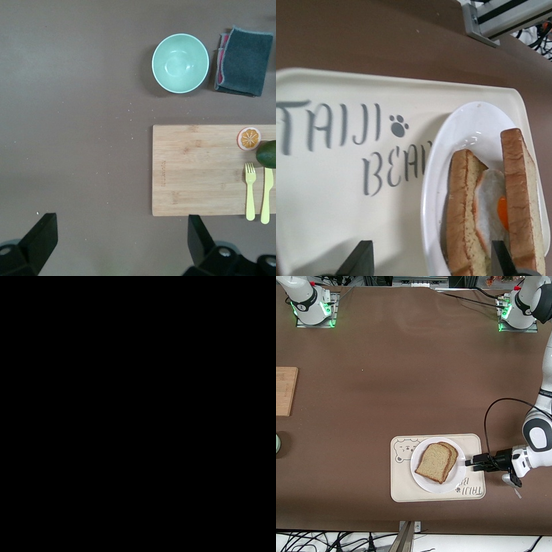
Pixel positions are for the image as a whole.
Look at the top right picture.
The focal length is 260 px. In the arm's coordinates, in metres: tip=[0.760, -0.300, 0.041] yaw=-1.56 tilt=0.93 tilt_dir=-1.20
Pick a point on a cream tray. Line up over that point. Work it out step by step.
Cream tray: at (333, 210)
Going straight down, the gripper lands at: (421, 249)
Error right in the picture ~ -0.045 m
Error up in the picture ~ 0.025 m
Picture right, in the arm's axes = (cos(yaw), sin(yaw)) = (cos(-1.56), sin(-1.56)) = (0.011, -1.000)
Picture up, in the arm's axes = (-sin(yaw), cos(yaw)) = (1.000, 0.011)
Move = error right * picture right + error up * picture up = -0.045 * (0.011, -1.000) + 0.025 * (1.000, 0.011) = (0.025, 0.045) m
New position = tip + move = (0.760, -0.300) + (0.025, 0.045) = (0.785, -0.255) m
Distance to move = sqrt(0.025**2 + 0.045**2) = 0.051 m
Lined up already (within 0.02 m)? 0.051 >= 0.02, so no
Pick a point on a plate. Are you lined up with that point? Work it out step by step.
Plate: at (464, 134)
Going straight down, the gripper lands at: (421, 249)
Error right in the picture ~ 0.076 m
Error up in the picture ~ 0.097 m
Picture right, in the arm's axes = (cos(yaw), sin(yaw)) = (cos(-1.56), sin(-1.56)) = (0.011, -1.000)
Picture up, in the arm's axes = (-sin(yaw), cos(yaw)) = (1.000, 0.011)
Move = error right * picture right + error up * picture up = 0.076 * (0.011, -1.000) + 0.097 * (1.000, 0.011) = (0.098, -0.075) m
New position = tip + move = (0.760, -0.300) + (0.098, -0.075) = (0.858, -0.375) m
Distance to move = sqrt(0.098**2 + (-0.075)**2) = 0.123 m
Lined up (within 0.02 m)? 0.123 >= 0.02, so no
